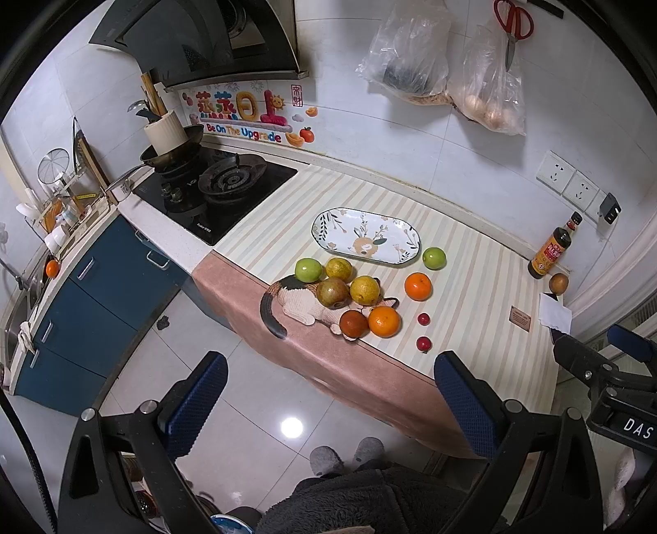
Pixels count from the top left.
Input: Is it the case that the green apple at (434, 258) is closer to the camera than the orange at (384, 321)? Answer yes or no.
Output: No
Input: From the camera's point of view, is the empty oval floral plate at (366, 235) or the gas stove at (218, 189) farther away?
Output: The gas stove
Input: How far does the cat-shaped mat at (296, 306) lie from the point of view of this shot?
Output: 55.0 cm
